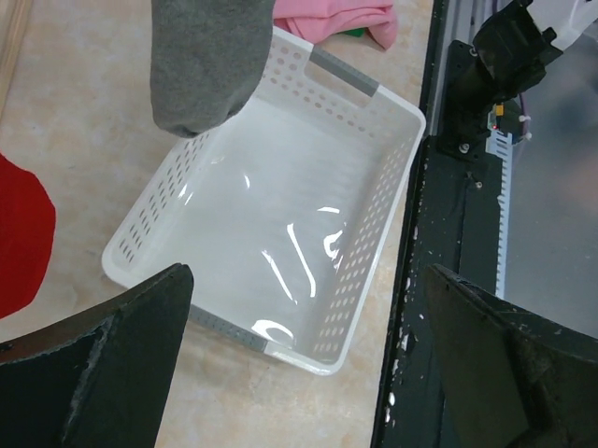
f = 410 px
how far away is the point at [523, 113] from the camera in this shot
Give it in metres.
about 0.589 metres

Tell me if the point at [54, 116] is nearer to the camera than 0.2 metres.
nope

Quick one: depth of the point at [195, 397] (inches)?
about 14.5 inches

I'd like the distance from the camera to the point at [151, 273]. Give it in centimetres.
about 39.1 centimetres

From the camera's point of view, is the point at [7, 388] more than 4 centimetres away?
yep

